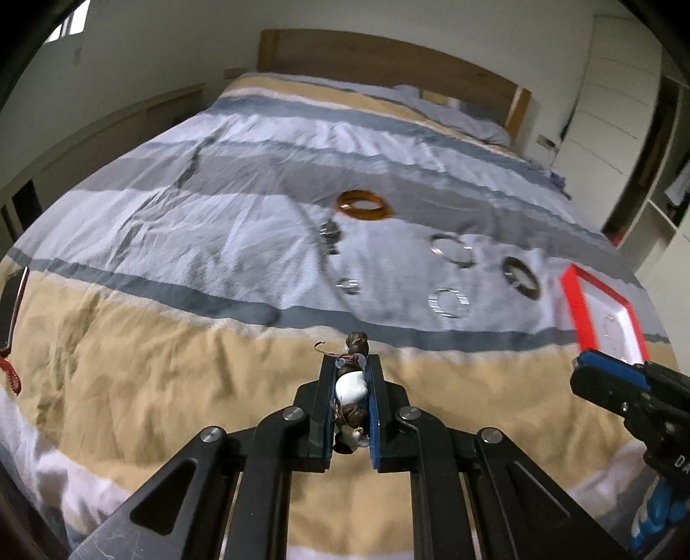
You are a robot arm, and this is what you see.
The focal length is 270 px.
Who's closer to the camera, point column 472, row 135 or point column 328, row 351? point column 328, row 351
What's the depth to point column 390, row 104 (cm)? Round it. 109
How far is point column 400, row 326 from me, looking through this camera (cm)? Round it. 24
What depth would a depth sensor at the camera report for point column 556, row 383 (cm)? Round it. 21
